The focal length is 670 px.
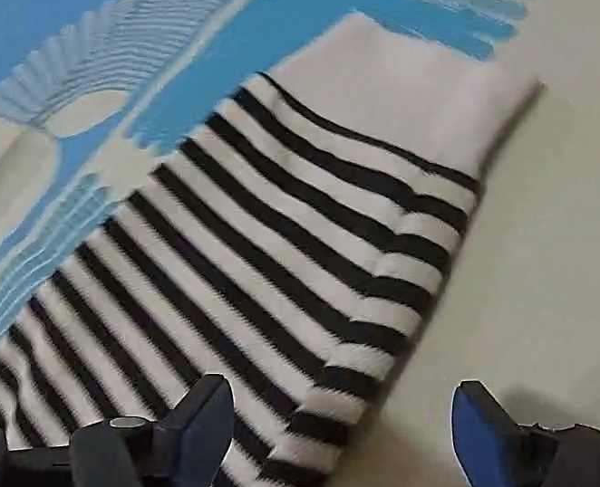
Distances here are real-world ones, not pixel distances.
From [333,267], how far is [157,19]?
0.242m

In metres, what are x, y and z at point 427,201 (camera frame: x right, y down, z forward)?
(0.042, -0.014, 0.219)

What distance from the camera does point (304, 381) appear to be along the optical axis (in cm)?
20.1

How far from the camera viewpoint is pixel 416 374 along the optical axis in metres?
0.199

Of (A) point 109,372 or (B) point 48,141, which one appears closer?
(A) point 109,372

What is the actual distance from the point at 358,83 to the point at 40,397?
0.172m

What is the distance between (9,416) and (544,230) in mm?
207

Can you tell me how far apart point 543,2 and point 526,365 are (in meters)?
0.169

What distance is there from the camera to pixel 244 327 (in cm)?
22.1

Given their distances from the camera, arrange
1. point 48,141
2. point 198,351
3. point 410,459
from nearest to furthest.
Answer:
point 410,459, point 198,351, point 48,141

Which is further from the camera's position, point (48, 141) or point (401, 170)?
point (48, 141)

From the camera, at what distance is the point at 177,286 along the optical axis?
0.792 feet

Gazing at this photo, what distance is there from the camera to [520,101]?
23.6 centimetres

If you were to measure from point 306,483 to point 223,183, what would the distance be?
12.3cm

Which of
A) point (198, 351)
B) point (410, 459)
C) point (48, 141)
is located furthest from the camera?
point (48, 141)

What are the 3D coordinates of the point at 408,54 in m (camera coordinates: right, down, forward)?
(0.043, -0.077, 0.264)

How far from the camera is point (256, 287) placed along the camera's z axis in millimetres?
228

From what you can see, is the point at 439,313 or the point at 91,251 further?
the point at 91,251

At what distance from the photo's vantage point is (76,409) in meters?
0.225

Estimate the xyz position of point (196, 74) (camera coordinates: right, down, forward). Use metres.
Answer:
(-0.054, -0.086, 0.335)

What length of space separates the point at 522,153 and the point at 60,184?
226 mm

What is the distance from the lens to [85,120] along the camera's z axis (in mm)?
355

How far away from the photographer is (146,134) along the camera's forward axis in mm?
322
